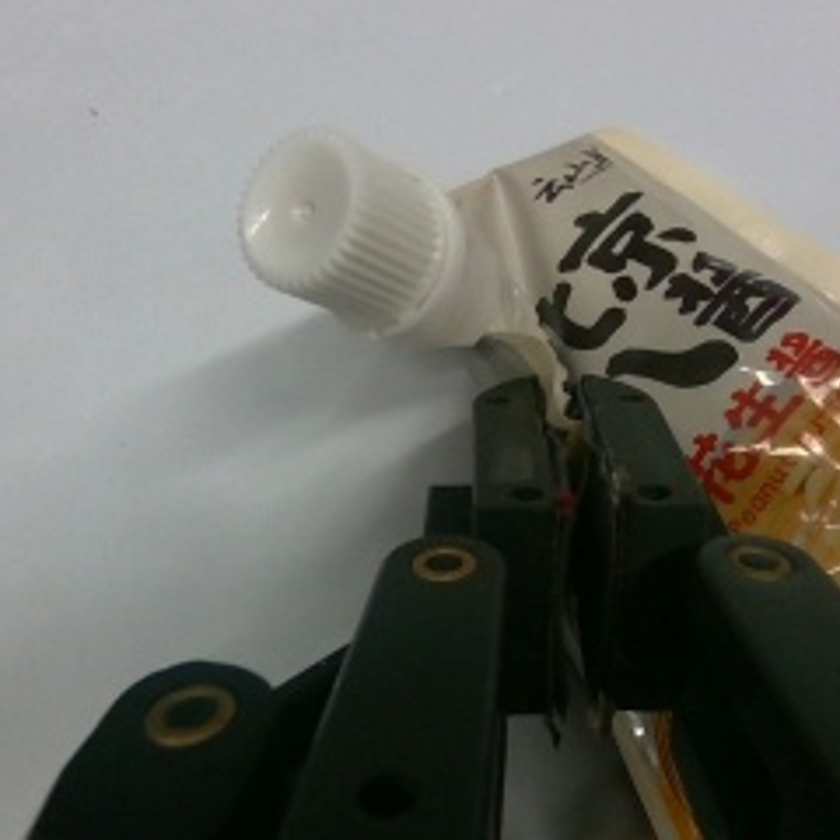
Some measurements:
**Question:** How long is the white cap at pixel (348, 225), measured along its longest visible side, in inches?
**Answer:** 1.0 in

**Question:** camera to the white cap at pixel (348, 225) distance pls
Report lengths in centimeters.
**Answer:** 7.7 cm

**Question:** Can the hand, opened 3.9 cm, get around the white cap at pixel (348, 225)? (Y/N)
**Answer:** Y

